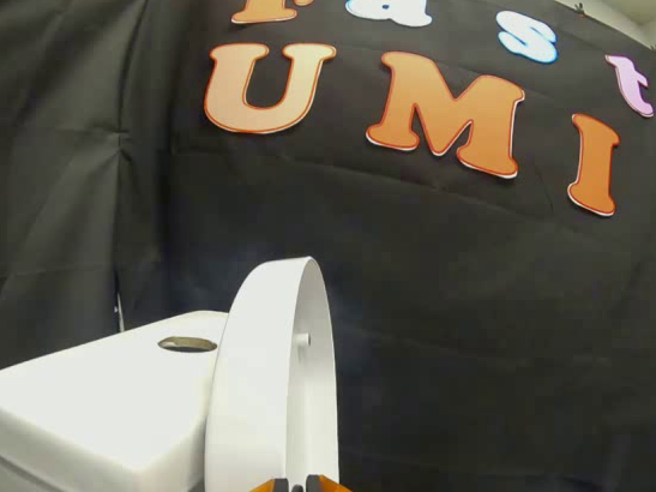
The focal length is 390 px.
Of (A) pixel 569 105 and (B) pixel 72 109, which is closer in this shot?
(B) pixel 72 109

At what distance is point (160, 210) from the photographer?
1.130 m

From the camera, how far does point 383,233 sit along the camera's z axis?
100.8cm

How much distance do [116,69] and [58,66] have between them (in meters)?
0.230

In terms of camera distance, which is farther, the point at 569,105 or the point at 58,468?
the point at 569,105

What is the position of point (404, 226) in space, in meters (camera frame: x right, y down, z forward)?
(0.197, -0.063, 1.003)

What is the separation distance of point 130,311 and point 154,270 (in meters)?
0.161

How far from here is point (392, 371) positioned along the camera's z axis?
0.981m

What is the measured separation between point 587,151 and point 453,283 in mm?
660

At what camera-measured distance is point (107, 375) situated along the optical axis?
208 mm

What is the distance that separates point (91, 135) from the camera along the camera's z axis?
3.092 feet

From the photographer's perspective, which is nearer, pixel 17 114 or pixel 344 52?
pixel 17 114

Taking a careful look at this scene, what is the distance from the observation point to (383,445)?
968 mm

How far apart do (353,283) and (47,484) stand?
909 mm

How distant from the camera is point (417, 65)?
102.7 cm

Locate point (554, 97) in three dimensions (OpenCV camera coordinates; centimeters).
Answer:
(70.0, -57.4, 99.9)

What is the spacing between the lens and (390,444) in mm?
966
